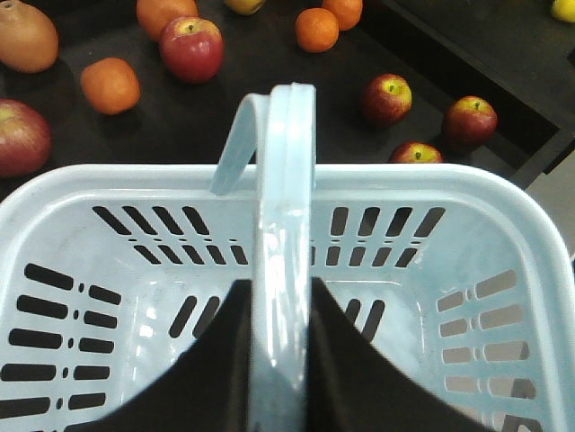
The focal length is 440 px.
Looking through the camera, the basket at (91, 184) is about nine inches away.
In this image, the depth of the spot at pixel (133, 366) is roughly thirteen inches.
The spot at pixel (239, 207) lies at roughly ten inches from the camera.
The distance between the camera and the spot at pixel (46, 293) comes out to ten inches.
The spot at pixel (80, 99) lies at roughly twenty-five inches from the camera.
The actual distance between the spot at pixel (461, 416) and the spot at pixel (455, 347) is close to ten inches.
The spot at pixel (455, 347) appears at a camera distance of eleven inches.
